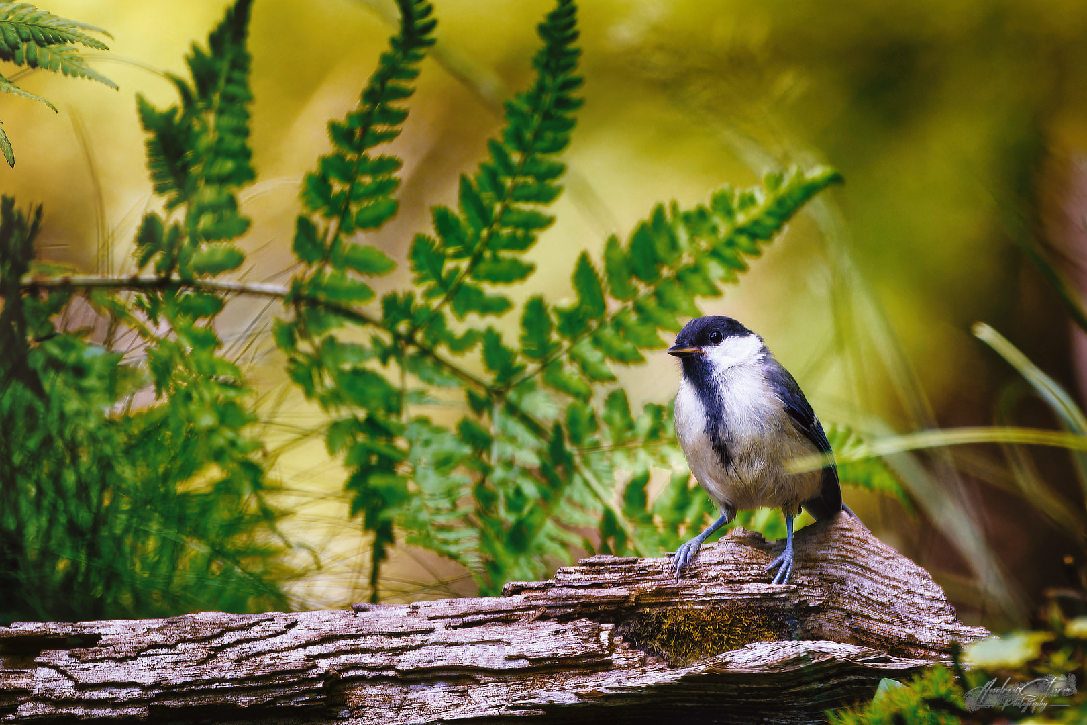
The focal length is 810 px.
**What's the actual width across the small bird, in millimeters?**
52 millimeters

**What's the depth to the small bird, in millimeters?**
305 millimeters

